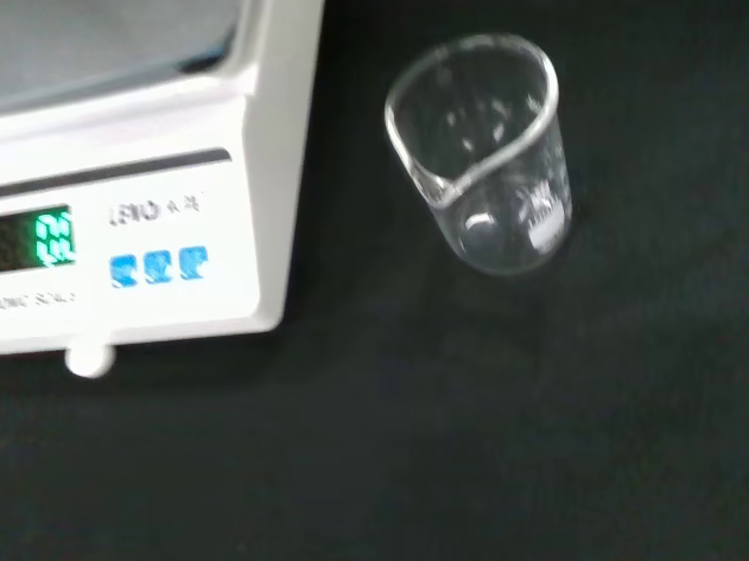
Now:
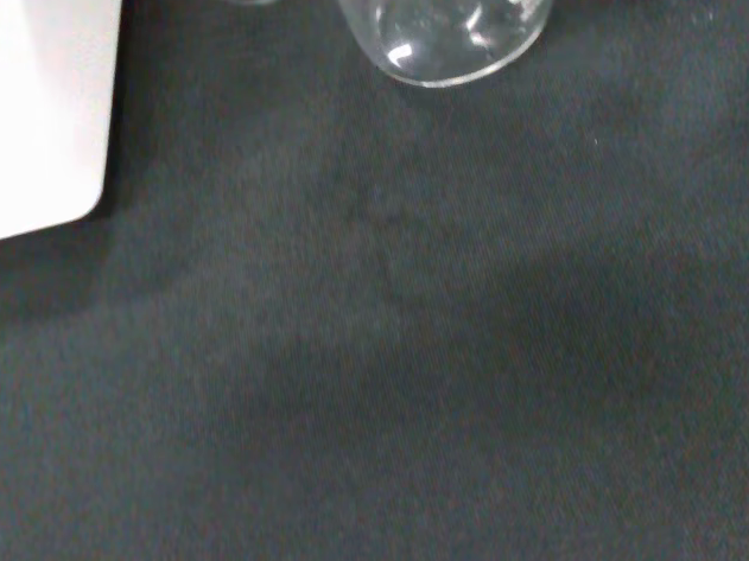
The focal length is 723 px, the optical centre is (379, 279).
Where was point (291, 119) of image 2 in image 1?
[398, 279]
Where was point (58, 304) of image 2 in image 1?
[247, 375]
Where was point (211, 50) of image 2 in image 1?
[352, 221]
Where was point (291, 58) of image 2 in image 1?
[402, 237]
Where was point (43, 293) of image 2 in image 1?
[238, 367]
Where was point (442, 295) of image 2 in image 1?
[475, 412]
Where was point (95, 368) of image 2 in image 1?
[267, 420]
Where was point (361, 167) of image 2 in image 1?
[437, 320]
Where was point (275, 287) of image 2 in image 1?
[378, 388]
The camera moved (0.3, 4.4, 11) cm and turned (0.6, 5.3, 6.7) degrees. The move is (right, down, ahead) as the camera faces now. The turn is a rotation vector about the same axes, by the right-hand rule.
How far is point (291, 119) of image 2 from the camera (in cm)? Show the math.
Same point in image 1: (398, 279)
Lens distortion: small
With the camera's turn undone = (398, 279) rotated by (-0.6, -5.3, -6.7) degrees = (332, 288)
Parallax in y = 288 - 119 = 169 px
Pixels from centre = 288 - 279 = 9 px
Depth = (focal length * move down - pixels from centre * move ahead) / parallax = (723 * 4.4 - 9 * 11) / 169 = (3181.2 - 99) / 169 = 3082.2 / 169 = 18.2 cm
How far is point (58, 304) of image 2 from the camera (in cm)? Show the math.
Same point in image 1: (247, 375)
Lens distortion: small
With the camera's turn undone = (247, 375) rotated by (-0.6, -5.3, -6.7) degrees = (189, 404)
Parallax in x = 189 - 58 = 131 px
Pixels from centre = 189 - 379 = -190 px
Depth = (focal length * move right - pixels from centre * move ahead) / parallax = (723 * 0.3 - (-190) * 11) / 131 = (216.9 - (-2090)) / 131 = 2306.9 / 131 = 17.6 cm
